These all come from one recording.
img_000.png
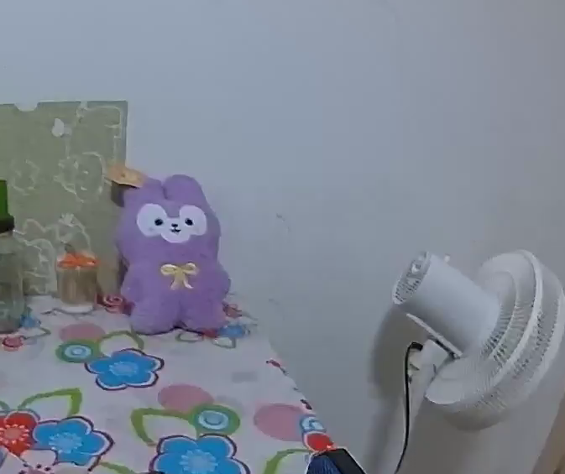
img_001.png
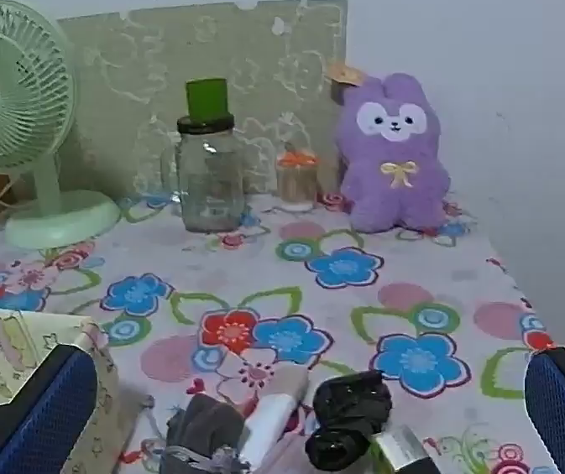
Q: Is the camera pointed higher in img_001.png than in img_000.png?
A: no
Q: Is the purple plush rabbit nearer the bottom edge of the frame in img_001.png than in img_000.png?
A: no
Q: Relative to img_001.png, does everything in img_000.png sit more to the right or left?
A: left
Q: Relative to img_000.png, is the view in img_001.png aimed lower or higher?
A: lower
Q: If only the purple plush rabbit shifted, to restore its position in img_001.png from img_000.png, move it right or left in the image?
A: right
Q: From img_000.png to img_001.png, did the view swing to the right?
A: no
